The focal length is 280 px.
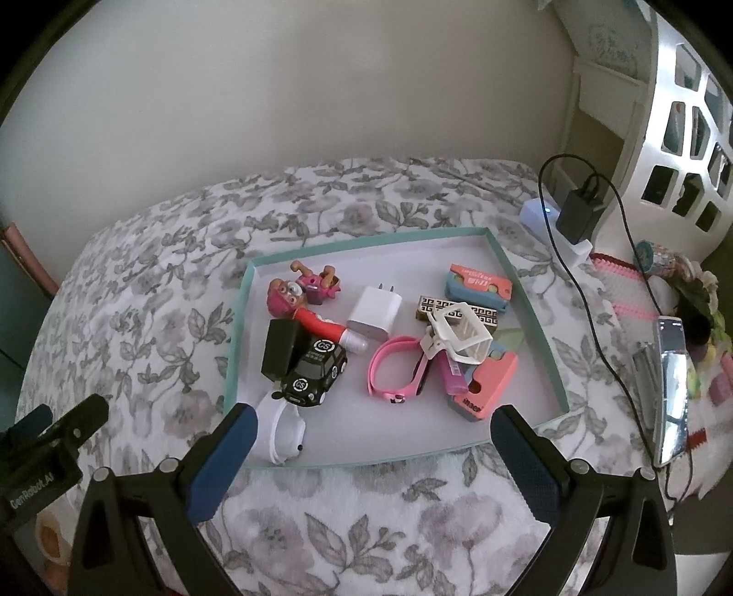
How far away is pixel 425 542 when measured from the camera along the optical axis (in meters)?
0.17

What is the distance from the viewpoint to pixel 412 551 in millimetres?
168

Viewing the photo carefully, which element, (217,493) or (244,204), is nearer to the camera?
(217,493)

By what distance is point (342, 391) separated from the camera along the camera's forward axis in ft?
0.81

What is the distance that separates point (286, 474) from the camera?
0.687 ft

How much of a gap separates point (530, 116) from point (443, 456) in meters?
0.63

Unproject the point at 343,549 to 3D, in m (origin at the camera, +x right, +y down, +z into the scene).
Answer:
(-0.023, 0.182, 0.172)

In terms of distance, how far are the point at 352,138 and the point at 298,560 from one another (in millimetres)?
652

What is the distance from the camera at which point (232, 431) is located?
82mm

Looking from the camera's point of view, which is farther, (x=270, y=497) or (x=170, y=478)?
(x=270, y=497)

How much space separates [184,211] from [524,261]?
0.63 metres

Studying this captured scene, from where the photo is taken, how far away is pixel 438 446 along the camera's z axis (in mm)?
212

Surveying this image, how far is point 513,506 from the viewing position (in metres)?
0.18

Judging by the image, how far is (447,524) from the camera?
0.18m

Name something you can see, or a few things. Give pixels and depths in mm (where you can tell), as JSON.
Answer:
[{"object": "white lattice shelf", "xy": [687, 115]}, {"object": "phone", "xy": [671, 390]}, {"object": "white charger", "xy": [374, 313], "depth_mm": 255}, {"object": "black adapter", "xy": [280, 351], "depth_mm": 229}, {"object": "black toy car", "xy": [314, 374], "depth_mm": 213}, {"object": "white clip", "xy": [458, 335], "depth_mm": 231}]

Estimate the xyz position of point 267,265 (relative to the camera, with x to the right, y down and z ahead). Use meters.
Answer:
(-0.125, -0.069, 0.318)

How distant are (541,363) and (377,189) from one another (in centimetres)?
34.6

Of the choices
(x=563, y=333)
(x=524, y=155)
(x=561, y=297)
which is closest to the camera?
(x=563, y=333)
